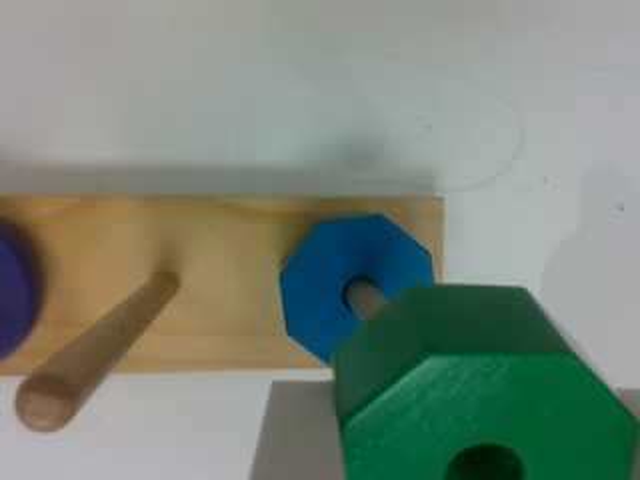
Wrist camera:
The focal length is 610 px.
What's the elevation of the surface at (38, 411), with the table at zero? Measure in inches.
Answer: 7.1 inches.
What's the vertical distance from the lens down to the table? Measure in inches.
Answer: 12.4 inches.
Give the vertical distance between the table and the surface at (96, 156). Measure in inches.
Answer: 0.0 inches.
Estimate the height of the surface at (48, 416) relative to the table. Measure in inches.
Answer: 7.1 inches.
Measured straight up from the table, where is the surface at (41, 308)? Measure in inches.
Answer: 0.6 inches.
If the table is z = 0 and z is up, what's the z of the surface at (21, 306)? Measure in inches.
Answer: 1.2 inches.
